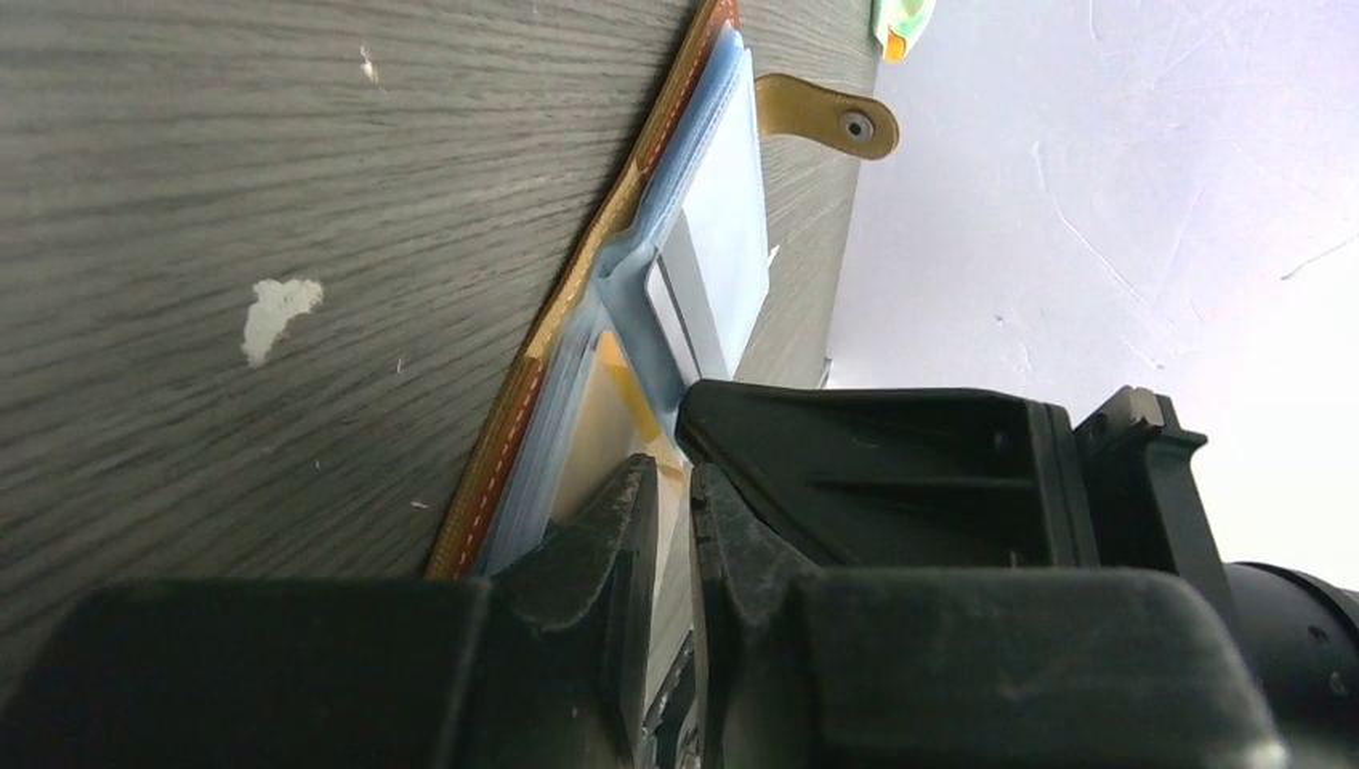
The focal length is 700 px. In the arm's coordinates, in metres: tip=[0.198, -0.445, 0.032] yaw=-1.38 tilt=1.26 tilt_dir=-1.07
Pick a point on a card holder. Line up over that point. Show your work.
Card holder: pixel (601, 311)
Where the gripper would land: (667, 471)
Gap right in the picture ≈ -0.007 m
Gap up in the picture ≈ 0.040 m
Picture right, in the arm's axes = (cos(yaw), sin(yaw)) = (cos(-1.38), sin(-1.38)) = (0.190, -0.982)
Picture up, in the arm's axes = (-sin(yaw), cos(yaw)) = (0.982, 0.190)
Move = gap right × picture right + gap up × picture up = -0.007 × (0.190, -0.982) + 0.040 × (0.982, 0.190) = (0.038, 0.014) m
Target = tip + move = (0.198, -0.445) + (0.038, 0.014) = (0.236, -0.431) m
Length of the move = √(0.038² + 0.014²) = 0.040 m
Lined up before the move (within 0.02 m)? 0.040 ≥ 0.02, so no
